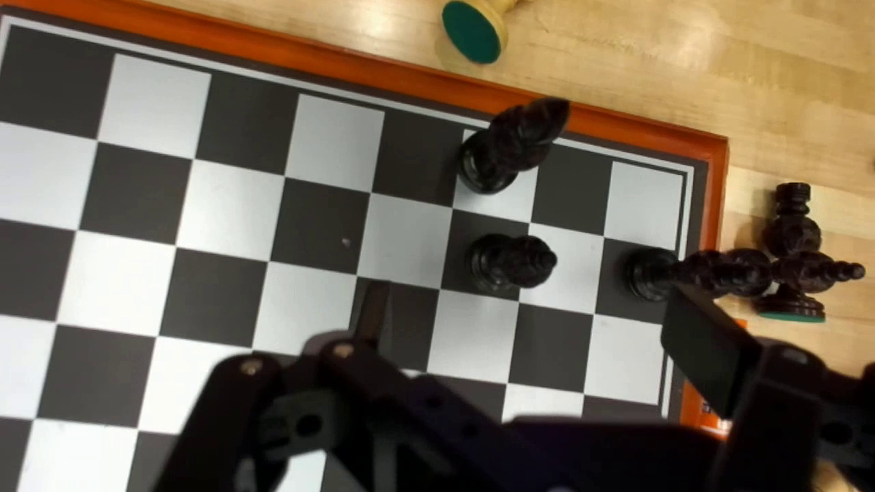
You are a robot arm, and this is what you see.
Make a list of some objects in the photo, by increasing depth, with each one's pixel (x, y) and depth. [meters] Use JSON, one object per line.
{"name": "black chess piece", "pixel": [519, 138], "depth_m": 0.178}
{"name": "black chess piece", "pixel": [495, 262], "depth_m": 0.219}
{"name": "checkered chess board", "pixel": [168, 213], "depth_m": 0.221}
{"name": "black chess piece", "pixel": [805, 272], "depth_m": 0.240}
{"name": "black chess piece", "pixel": [651, 273], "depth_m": 0.241}
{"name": "light wooden chess piece", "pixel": [478, 29], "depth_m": 0.242}
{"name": "black chess piece", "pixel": [788, 303], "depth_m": 0.264}
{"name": "black chess piece", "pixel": [791, 231], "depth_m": 0.275}

